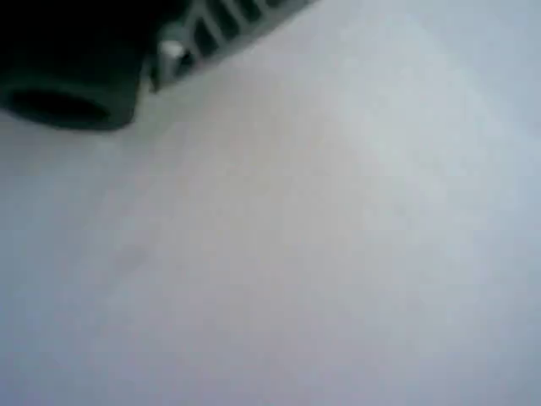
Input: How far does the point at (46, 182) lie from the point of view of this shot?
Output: 5.9 inches
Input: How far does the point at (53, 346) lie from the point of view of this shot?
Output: 6.3 inches
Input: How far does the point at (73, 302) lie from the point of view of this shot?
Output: 6.2 inches
